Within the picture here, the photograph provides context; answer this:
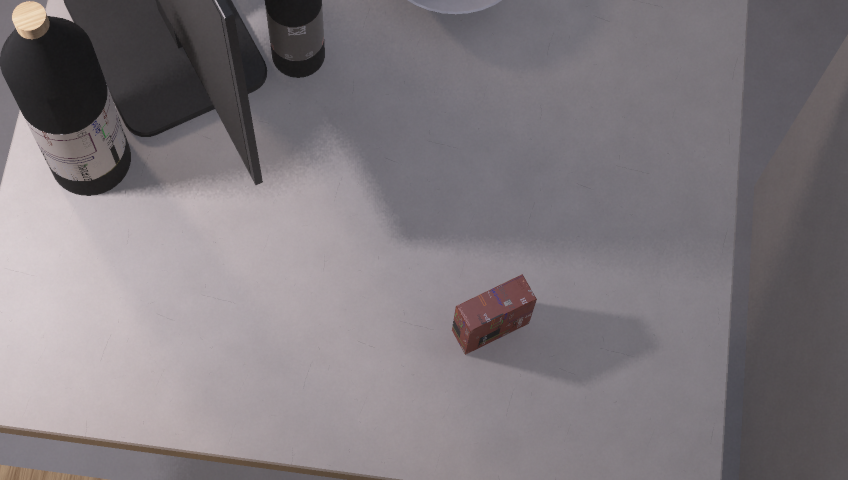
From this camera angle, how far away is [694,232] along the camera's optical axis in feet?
5.249

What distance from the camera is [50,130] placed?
1439mm

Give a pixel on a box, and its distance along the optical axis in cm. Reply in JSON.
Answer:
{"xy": [493, 314], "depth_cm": 147.2}

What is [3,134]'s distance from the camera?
2403 millimetres

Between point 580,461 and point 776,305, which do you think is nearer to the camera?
point 580,461

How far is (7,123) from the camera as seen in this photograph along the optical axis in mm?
2411

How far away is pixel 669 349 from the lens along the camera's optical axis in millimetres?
1551

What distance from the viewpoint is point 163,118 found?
1616mm

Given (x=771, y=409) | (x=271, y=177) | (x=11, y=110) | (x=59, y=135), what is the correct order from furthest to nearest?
(x=11, y=110), (x=771, y=409), (x=271, y=177), (x=59, y=135)

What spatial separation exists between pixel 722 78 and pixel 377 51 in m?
0.393

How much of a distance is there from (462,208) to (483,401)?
217 mm

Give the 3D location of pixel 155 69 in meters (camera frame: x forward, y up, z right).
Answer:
(1.638, 0.190, -0.299)

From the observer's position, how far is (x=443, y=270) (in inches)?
61.98

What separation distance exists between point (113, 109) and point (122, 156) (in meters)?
0.082

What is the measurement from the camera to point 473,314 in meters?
1.472

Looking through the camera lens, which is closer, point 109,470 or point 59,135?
point 59,135

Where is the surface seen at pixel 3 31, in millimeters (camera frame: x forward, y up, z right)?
(2471, 350, -706)

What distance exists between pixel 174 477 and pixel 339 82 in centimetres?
82.2
